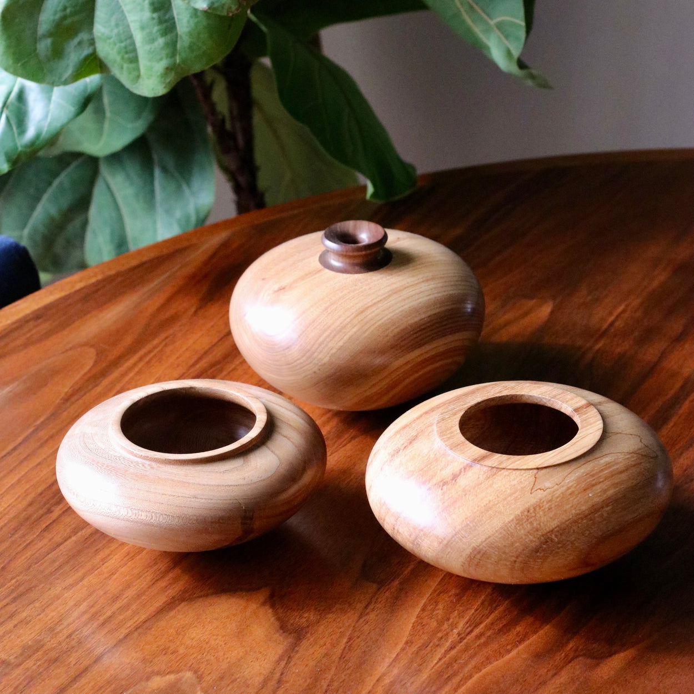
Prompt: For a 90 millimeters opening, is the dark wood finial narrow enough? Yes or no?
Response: yes

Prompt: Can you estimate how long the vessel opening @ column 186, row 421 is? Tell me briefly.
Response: 80 millimeters or so.

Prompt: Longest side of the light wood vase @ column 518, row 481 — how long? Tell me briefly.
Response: Best guess, 157 millimeters.

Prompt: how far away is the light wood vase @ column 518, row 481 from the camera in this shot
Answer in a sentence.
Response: The depth is 648 millimeters.

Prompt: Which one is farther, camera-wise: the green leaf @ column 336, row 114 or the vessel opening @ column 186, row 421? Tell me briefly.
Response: Looks like the green leaf.

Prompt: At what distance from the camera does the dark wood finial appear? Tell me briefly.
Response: Roughly 788 millimeters.

